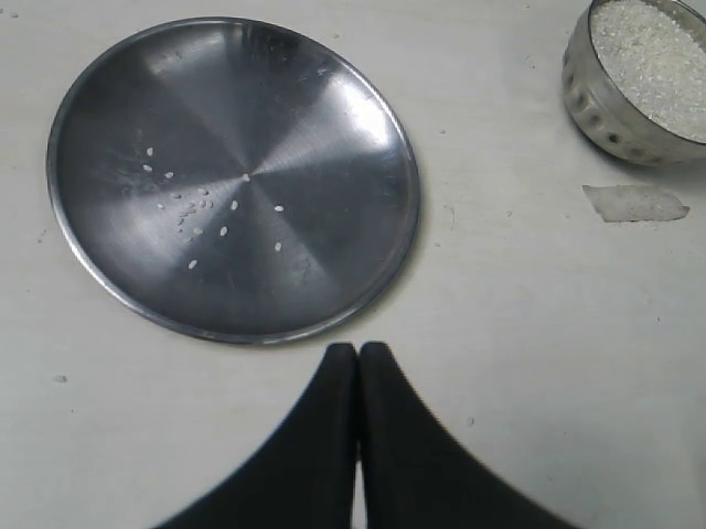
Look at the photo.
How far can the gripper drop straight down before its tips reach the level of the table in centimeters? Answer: The tool tip's height over the table is 15.8 cm.
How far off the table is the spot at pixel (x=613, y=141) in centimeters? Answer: Measured up from the table, the spot at pixel (x=613, y=141) is at 3.3 cm.
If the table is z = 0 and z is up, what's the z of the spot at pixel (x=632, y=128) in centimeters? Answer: Relative to the table, the height of the spot at pixel (x=632, y=128) is 5.3 cm.
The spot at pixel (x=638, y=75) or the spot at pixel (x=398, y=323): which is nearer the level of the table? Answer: Of the spot at pixel (x=638, y=75) and the spot at pixel (x=398, y=323), the spot at pixel (x=398, y=323) is lower.
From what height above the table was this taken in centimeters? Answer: The lens's height over the table is 27.5 cm.
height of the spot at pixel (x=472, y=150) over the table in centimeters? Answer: The spot at pixel (x=472, y=150) is 0.0 cm above the table.
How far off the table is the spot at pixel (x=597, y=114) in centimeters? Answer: Relative to the table, the height of the spot at pixel (x=597, y=114) is 4.0 cm.
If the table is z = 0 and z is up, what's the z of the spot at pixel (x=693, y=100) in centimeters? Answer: The spot at pixel (x=693, y=100) is 5.1 cm above the table.
